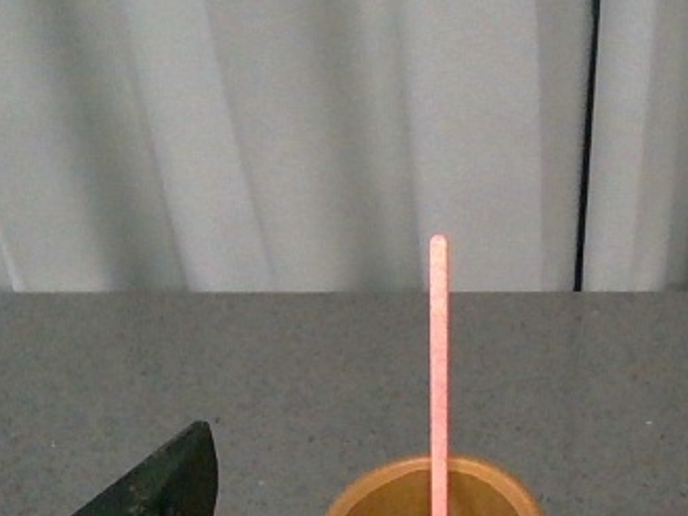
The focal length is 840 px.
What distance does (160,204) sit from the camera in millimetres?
710

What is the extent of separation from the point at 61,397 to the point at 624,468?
1.246 feet

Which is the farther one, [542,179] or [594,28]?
[542,179]

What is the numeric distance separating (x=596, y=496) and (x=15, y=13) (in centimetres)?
49.9

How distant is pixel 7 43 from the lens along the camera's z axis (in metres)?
0.62

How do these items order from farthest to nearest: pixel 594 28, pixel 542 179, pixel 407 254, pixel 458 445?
1. pixel 407 254
2. pixel 542 179
3. pixel 594 28
4. pixel 458 445

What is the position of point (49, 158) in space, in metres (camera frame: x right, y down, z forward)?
(-0.220, -0.076, 0.673)

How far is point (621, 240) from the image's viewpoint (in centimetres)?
61.4

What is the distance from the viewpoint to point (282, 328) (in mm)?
650

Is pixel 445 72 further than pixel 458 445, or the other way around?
pixel 445 72

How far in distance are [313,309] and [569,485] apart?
0.876 feet

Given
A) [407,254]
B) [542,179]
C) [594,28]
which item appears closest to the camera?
[594,28]

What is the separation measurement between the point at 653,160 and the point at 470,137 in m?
0.13

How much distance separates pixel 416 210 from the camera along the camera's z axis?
658 mm

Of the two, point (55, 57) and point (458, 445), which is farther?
point (55, 57)

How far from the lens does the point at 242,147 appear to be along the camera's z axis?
2.037ft

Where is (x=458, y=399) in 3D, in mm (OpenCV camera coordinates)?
(77, 94, 551)

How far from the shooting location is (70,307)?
2.350 feet

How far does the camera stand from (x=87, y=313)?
0.70 meters

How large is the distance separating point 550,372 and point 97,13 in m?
0.41

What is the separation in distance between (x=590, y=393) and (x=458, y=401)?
89 millimetres

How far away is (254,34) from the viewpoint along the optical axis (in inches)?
22.76

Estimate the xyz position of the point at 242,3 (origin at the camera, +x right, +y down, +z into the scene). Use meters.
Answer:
(-0.065, -0.168, 0.566)
